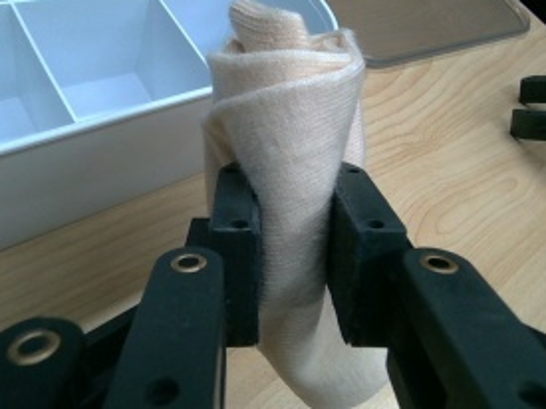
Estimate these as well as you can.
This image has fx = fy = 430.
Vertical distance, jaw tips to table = 9 cm
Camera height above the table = 18 cm
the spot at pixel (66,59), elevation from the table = 2 cm
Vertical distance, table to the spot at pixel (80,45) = 3 cm
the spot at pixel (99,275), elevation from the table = 0 cm
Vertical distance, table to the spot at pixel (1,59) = 3 cm
